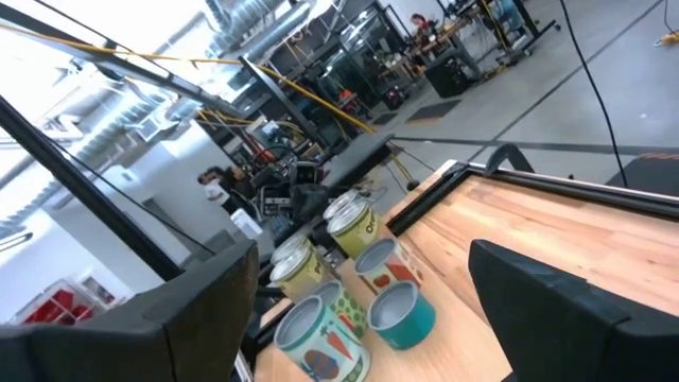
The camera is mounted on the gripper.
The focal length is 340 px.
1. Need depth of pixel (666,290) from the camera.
I'd say 368 mm.
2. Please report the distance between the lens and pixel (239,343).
Its depth is about 91 mm.
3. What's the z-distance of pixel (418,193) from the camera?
The camera is 988 mm from pixel (418,193).
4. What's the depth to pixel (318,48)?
About 5412 mm.
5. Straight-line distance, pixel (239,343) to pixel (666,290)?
Straight line: 476 mm.
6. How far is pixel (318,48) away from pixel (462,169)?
About 5065 mm, straight-line.
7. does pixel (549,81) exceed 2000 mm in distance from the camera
yes
